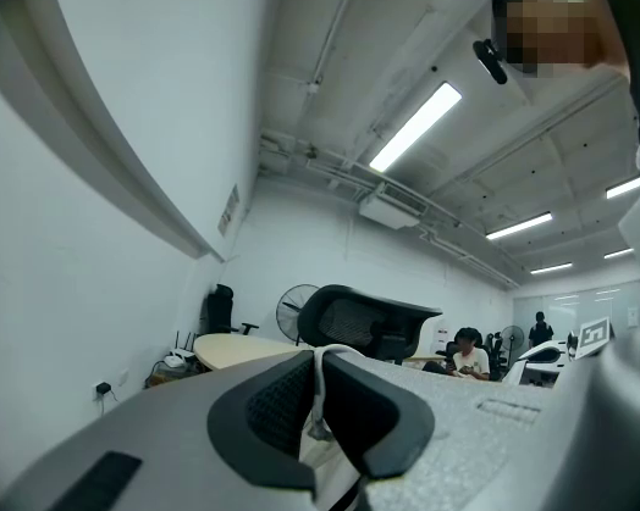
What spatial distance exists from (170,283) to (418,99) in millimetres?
2967

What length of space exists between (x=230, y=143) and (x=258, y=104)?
68.6 cm

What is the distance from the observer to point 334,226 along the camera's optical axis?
315.8 cm

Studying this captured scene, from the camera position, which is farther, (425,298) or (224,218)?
(425,298)

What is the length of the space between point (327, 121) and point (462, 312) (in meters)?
5.01

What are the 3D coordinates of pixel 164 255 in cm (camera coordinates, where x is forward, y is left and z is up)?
(106.4, 108.8, 0.1)

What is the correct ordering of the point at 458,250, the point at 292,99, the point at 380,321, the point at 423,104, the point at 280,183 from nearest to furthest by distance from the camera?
the point at 380,321
the point at 423,104
the point at 292,99
the point at 280,183
the point at 458,250

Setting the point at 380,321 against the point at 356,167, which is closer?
the point at 380,321

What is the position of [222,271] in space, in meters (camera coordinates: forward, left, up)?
(2.431, 1.376, -0.225)

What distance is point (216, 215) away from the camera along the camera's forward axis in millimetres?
1570

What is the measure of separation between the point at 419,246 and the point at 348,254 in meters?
1.79

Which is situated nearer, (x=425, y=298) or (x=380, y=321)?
(x=380, y=321)

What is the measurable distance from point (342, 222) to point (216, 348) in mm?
2715

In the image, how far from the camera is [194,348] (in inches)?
34.39

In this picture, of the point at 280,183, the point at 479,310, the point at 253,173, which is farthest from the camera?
the point at 479,310

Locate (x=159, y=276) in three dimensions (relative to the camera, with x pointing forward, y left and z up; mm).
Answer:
(1044, 1122, -145)

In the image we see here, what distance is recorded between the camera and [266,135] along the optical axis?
215.9 centimetres

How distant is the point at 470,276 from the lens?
424.4cm

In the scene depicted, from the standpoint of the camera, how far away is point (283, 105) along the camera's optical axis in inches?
69.11

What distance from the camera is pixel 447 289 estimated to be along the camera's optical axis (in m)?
3.81

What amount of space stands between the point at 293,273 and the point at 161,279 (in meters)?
1.84

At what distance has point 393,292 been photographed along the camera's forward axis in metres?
3.29

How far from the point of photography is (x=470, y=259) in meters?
3.72
